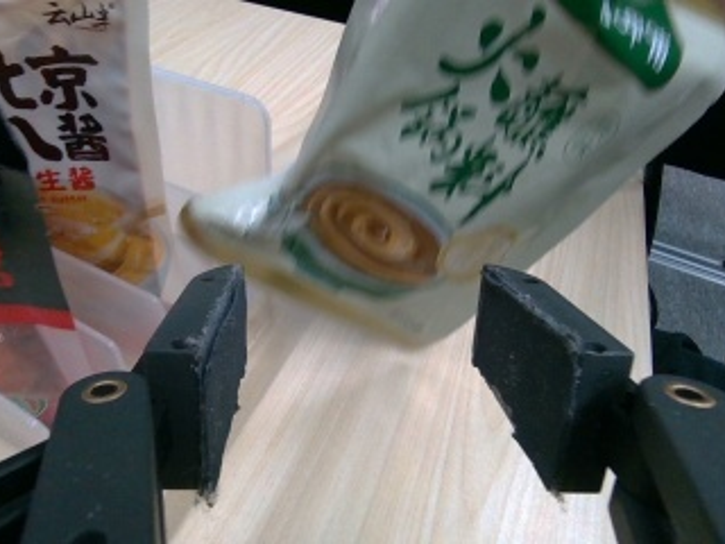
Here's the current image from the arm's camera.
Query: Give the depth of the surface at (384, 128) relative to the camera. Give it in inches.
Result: Around 5.7 in.
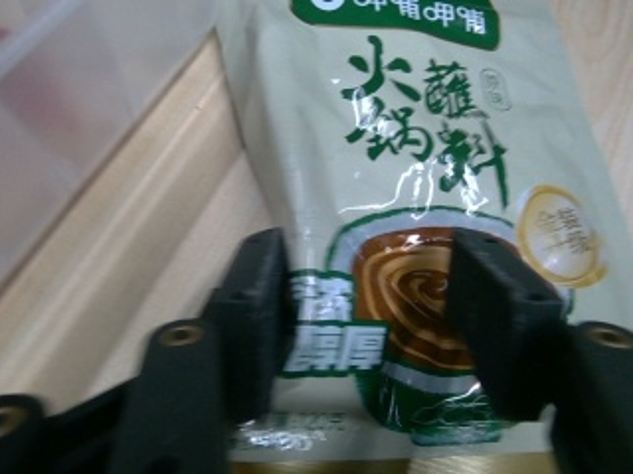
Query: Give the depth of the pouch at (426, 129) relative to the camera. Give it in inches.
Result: Around 4.1 in.
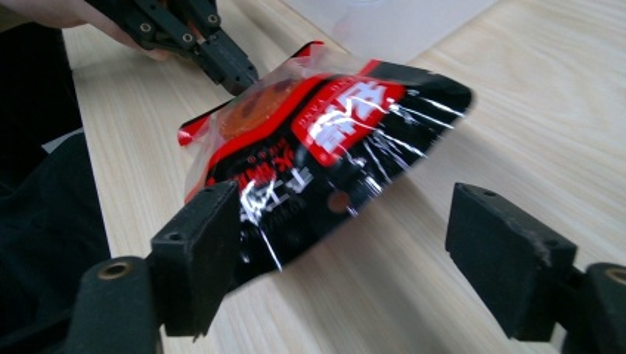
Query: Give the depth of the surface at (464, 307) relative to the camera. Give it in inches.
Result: Around 4.8 in.
